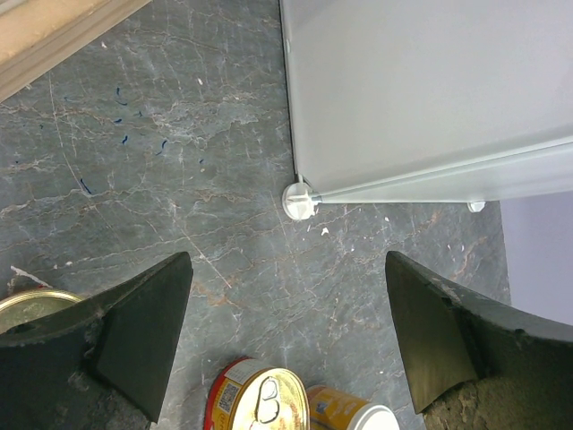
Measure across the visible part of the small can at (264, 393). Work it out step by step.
True size ≈ 7.1 cm
Edge pixels: (209, 393), (304, 393)
Size in pixels = 304 − 209 = 95 px
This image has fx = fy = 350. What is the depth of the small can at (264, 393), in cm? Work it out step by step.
Depth = focal length × true size ÷ size in pixels = 350 × 7.1 ÷ 95 = 26.2 cm
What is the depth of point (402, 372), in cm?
42.2
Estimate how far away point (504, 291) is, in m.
0.65
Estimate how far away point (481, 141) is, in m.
0.21
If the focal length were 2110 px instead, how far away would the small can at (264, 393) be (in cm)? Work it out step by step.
Depth = focal length × true size ÷ size in pixels = 2110 × 7.1 ÷ 95 = 157.7 cm
